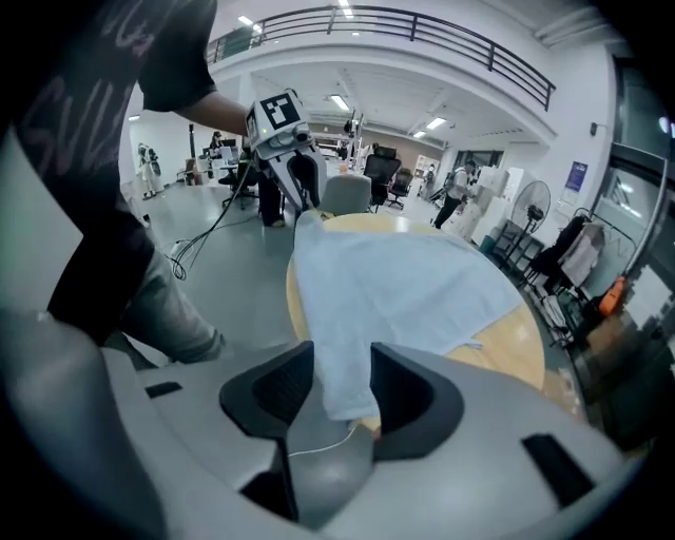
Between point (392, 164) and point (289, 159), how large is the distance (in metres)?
2.173

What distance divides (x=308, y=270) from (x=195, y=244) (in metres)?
2.011

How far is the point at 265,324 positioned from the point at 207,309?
0.489 metres

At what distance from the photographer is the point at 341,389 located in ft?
0.422

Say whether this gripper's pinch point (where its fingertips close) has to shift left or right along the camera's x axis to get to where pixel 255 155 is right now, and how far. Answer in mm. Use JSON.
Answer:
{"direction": "left", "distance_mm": 142}

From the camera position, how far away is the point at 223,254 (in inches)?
54.67

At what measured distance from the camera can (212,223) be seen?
1745 mm

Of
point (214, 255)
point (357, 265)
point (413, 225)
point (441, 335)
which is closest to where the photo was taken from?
point (441, 335)

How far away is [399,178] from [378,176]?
2769 millimetres

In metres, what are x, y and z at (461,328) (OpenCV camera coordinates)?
(0.182, 0.097, 0.204)

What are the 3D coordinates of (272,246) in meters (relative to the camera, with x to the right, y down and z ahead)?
(-0.766, -0.213, 1.620)

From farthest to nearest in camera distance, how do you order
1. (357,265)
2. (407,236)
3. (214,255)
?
(214,255) → (407,236) → (357,265)

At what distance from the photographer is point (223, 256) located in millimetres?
1366

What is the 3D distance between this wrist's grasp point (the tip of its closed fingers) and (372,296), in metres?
0.132

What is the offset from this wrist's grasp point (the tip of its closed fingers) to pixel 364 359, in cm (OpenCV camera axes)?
(2.9, 4.8, 5.0)

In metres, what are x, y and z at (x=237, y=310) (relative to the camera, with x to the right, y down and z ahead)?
(-0.786, 0.332, 1.030)

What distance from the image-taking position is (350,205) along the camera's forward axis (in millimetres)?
982

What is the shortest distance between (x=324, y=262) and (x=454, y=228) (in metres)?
4.500

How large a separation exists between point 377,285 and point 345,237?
0.427ft

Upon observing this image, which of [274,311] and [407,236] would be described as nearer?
[407,236]

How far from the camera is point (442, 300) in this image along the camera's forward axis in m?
0.244

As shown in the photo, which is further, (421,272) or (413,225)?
(413,225)

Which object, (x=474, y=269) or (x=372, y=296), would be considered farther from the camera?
(x=474, y=269)

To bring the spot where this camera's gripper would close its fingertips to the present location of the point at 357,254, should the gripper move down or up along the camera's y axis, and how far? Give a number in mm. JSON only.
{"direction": "up", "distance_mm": 74}

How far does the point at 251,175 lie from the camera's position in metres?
2.028

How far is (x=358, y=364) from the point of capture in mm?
152

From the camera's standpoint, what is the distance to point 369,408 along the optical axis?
11.7 cm
